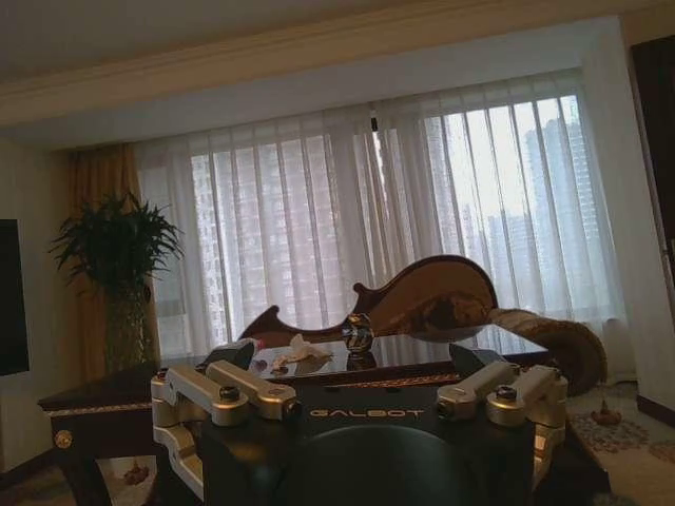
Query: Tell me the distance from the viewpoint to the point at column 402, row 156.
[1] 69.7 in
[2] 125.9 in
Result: 2
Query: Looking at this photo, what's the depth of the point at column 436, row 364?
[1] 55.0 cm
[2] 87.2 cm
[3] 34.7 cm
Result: 2
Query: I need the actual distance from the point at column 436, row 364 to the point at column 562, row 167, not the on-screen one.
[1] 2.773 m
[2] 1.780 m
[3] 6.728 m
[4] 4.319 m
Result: 1
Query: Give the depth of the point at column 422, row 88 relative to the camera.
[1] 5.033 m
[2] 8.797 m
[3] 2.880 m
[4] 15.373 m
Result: 3
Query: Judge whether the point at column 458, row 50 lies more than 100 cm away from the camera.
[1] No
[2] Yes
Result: 2
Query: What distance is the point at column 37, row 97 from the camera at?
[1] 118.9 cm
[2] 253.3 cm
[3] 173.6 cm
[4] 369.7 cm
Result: 2
